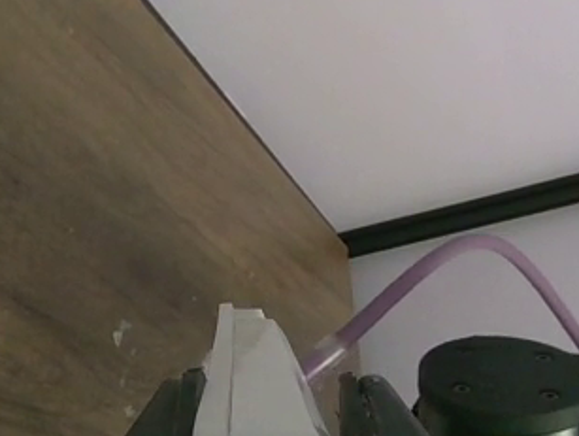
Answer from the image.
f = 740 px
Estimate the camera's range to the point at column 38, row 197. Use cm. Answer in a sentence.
Seen from the camera, the point at column 38, row 197 lies at a depth of 41.2 centimeters.
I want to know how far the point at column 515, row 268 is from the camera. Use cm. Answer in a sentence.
From the viewpoint of this photo, the point at column 515, row 268 is 95.4 centimeters away.
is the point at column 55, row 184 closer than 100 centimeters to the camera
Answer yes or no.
yes
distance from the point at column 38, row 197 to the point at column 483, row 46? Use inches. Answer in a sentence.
Going straight from the point at column 38, row 197 to the point at column 483, row 46 covers 19.5 inches.
